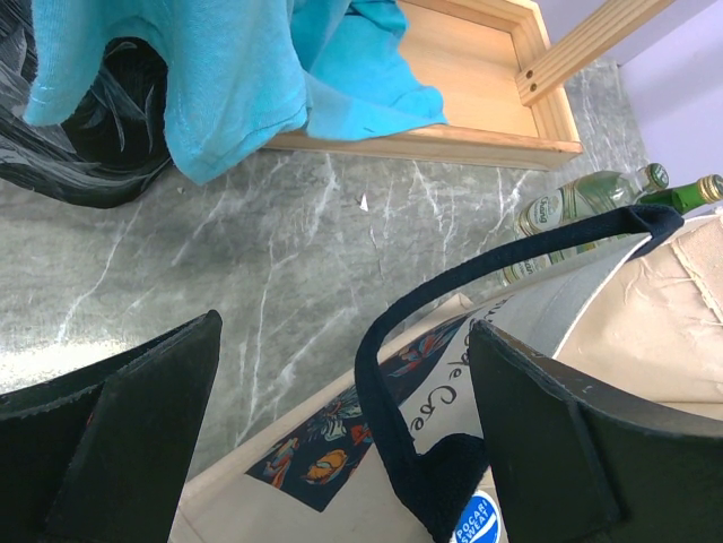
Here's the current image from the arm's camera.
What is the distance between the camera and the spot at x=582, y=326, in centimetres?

35.3 centimetres.

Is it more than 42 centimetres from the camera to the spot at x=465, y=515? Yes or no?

No.

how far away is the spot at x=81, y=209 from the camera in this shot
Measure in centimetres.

33.4 centimetres.

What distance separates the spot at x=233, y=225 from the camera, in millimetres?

388 millimetres.

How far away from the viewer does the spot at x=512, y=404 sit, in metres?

0.105 metres.

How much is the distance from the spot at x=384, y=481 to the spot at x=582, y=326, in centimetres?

23.6 centimetres.

